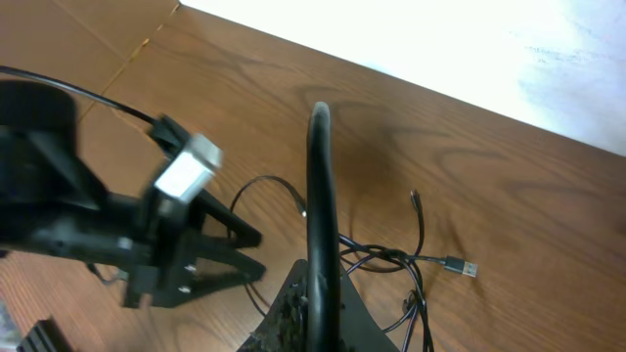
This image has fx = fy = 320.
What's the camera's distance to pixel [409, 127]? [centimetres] I'd estimate 53.5 cm.
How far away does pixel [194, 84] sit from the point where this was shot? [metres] Approximately 0.744 m.
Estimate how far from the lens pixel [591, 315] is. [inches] Close to 14.8 in.
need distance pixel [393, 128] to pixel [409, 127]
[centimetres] Looks like 2.6 cm.
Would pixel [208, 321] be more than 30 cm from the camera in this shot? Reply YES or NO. YES
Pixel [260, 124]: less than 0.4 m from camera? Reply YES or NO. NO
